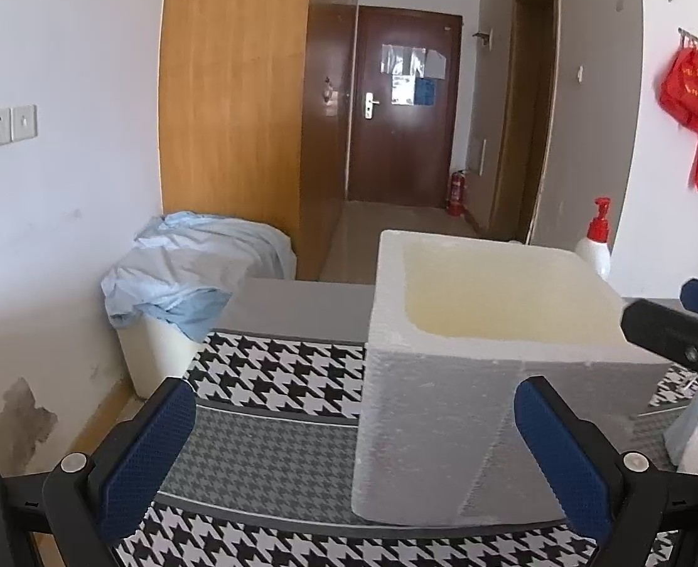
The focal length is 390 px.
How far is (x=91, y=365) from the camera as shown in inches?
40.78

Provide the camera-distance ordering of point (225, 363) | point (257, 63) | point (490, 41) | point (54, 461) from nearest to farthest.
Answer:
point (225, 363) < point (54, 461) < point (257, 63) < point (490, 41)

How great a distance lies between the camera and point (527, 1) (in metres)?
1.94

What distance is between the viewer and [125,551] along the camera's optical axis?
0.622 feet

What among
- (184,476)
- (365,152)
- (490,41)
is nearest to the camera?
(184,476)

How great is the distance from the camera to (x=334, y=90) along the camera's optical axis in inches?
83.07

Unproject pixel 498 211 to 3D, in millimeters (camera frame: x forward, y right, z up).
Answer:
(2753, 1133, 539)

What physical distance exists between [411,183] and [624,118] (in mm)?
2713

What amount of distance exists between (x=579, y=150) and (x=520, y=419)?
6.202ft

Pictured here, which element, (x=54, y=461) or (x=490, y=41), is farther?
(x=490, y=41)

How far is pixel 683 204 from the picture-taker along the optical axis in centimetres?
115.9

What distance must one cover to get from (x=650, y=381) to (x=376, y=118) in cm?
376.1

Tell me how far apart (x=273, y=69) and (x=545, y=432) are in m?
1.40

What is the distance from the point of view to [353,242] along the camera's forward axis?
2846mm

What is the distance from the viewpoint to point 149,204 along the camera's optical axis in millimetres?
1327

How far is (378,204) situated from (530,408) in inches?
151.01

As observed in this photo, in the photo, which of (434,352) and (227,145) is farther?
(227,145)

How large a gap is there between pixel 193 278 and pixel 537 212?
1860 millimetres

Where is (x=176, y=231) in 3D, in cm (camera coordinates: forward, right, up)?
(133.3, -64.6, 19.0)

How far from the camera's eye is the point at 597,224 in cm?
38.4

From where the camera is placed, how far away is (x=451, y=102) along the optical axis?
11.172ft

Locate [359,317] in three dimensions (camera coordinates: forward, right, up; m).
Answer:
(0.505, 0.014, -0.045)

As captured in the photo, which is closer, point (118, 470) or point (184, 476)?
point (118, 470)
